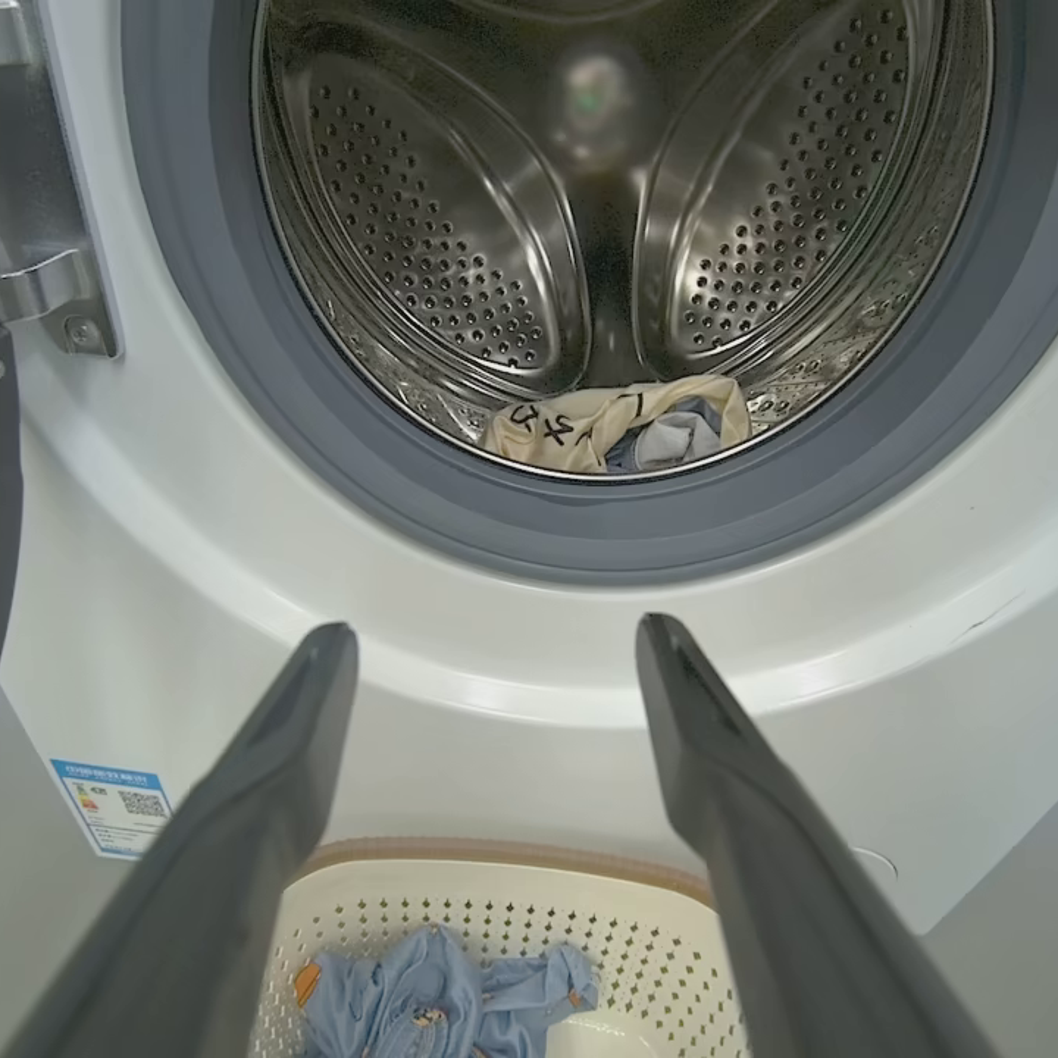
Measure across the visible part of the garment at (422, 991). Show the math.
Actual span: about 15.8 cm
Endpoints: (300, 991), (595, 991)
Apparent span = 595 - 300 = 295 px
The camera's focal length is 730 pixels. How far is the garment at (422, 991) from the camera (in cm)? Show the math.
Distance = focal length * actual span / apparent span = 730 * 15.8 / 295 = 39.1 cm
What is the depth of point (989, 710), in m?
0.331
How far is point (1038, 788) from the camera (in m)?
0.363
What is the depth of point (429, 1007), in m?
0.365
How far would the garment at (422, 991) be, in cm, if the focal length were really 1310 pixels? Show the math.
Distance = focal length * actual span / apparent span = 1310 * 15.8 / 295 = 70.2 cm
